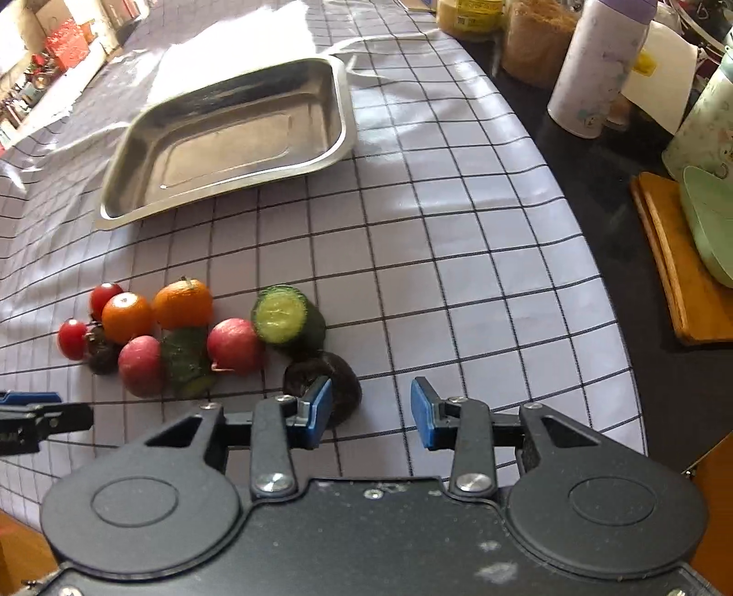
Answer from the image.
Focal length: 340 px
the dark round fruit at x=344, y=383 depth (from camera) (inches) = 7
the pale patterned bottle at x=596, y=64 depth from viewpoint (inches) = 8
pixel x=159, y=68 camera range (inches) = 15
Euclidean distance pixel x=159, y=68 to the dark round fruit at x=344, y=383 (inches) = 23
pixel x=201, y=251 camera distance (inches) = 10
